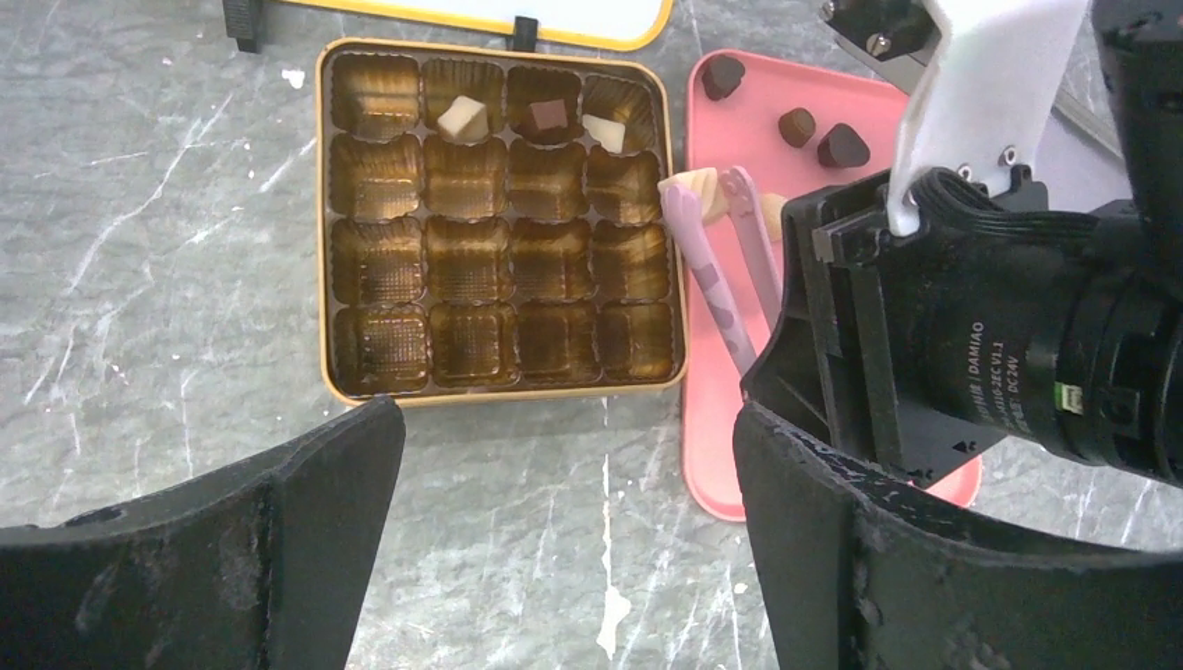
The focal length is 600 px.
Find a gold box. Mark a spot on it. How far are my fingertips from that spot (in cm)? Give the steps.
Where the fingertips would meet: pixel (565, 409), depth: about 14.9 cm
Gold box: pixel (469, 265), depth: about 34.2 cm
Forward = object depth - fingertip depth = 34.2 - 14.9 = 19.3 cm
Right of the fingertips: about -6.2 cm
Down from the fingertips: about -5.9 cm
Distance = sqrt(forward^2 + right^2 + down^2) = sqrt(19.3^2 + (-6.2)^2 + (-5.9)^2) = 21.1 cm
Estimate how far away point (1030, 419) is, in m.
0.15
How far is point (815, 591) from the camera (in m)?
0.10
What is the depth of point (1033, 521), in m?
0.43
